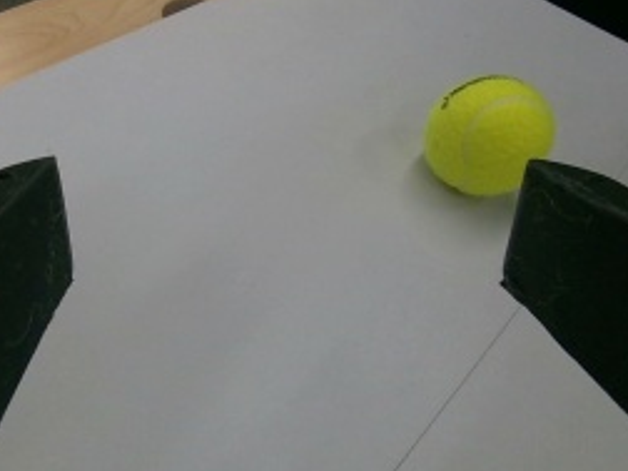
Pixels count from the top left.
Input: Find the distance between the spot at pixel (442, 365) and the camera. [cm]
Output: 26.1
Input: Give me the range from the camera to the spot at pixel (469, 103). [cm]
Output: 29.1
Input: If you stretched a string from the spot at pixel (576, 153) straight to the spot at pixel (442, 365), how long would it be? [cm]
Output: 20.1
